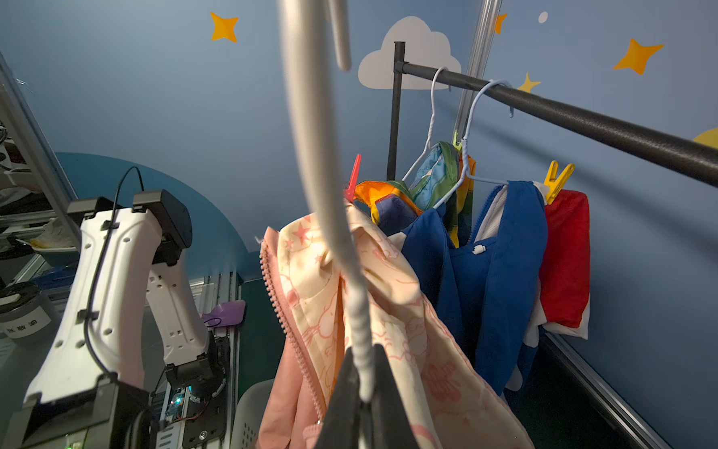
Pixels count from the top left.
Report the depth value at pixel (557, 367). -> about 67.0 centimeters
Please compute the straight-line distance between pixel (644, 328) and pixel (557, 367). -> about 21.4 centimeters
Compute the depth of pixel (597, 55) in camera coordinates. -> about 49.8 centimeters
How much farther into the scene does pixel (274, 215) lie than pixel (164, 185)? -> about 13.1 centimeters
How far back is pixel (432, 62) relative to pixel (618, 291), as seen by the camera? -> about 19.8 centimeters
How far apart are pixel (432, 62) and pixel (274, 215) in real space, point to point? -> about 60.6 centimeters
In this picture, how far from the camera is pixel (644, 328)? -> about 51.6 centimeters
